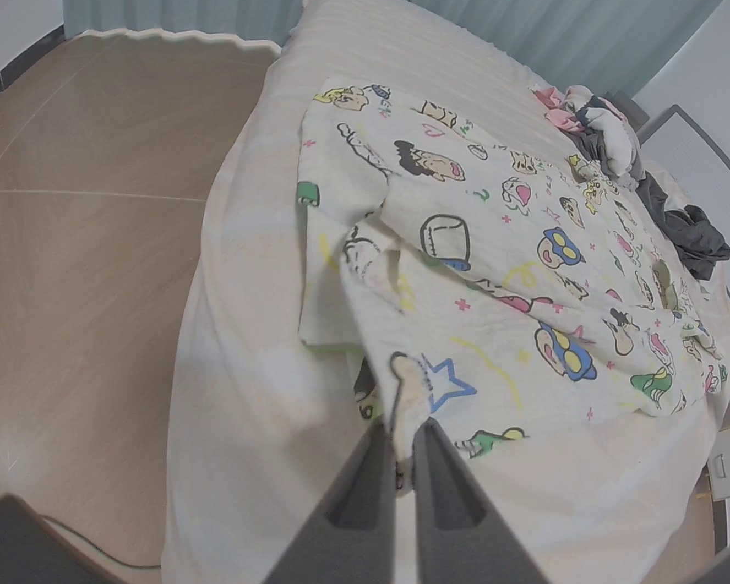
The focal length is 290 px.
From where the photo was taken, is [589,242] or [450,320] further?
[589,242]

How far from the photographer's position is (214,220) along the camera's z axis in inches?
6.37

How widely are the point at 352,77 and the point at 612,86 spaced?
216.4 centimetres

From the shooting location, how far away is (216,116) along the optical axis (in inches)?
29.28

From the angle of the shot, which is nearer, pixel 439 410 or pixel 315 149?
pixel 439 410

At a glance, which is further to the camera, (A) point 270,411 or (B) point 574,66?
(B) point 574,66

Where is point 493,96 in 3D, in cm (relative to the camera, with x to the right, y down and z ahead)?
(21.9, -34.4, 40.0)

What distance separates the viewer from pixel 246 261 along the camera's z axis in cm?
13.5

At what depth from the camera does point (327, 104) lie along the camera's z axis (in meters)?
0.198

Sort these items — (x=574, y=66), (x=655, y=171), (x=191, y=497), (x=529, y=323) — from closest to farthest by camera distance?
(x=191, y=497) → (x=529, y=323) → (x=655, y=171) → (x=574, y=66)

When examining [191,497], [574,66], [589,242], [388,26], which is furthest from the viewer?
[574,66]

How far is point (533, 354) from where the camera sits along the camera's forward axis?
0.382 ft

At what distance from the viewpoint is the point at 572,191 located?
0.282m

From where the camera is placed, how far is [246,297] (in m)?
0.127

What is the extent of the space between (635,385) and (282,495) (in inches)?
8.03

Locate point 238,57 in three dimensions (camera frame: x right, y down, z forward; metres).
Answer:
(-0.573, -0.974, 0.942)

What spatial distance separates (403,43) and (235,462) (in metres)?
0.579

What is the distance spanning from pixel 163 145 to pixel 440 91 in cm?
73.4

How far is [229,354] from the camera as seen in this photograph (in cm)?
11.5

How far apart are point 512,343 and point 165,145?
2.970 ft

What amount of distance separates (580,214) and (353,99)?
277mm

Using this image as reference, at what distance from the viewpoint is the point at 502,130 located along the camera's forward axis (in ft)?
1.055

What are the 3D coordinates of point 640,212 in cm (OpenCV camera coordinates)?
(65.0, -18.1, 47.0)
